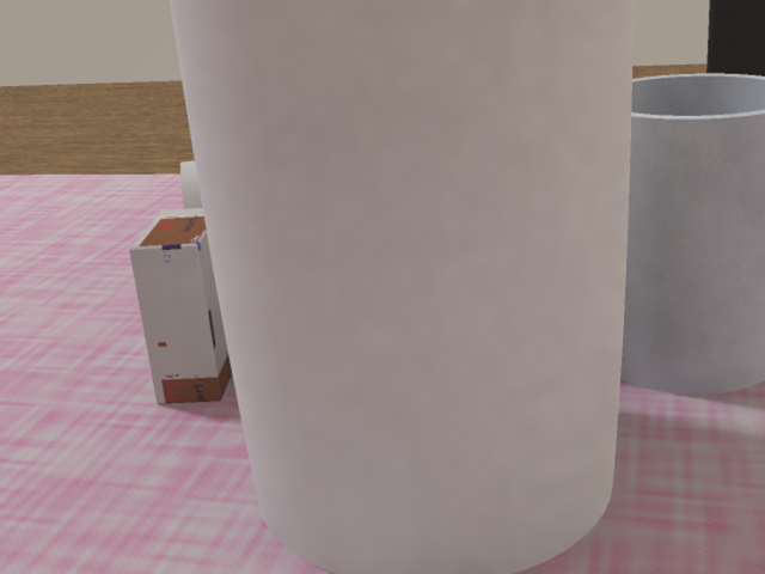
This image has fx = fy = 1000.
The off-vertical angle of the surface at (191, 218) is 90 deg.
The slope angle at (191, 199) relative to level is 53 deg.
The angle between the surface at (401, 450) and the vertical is 2 deg.
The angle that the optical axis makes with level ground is 22 deg.
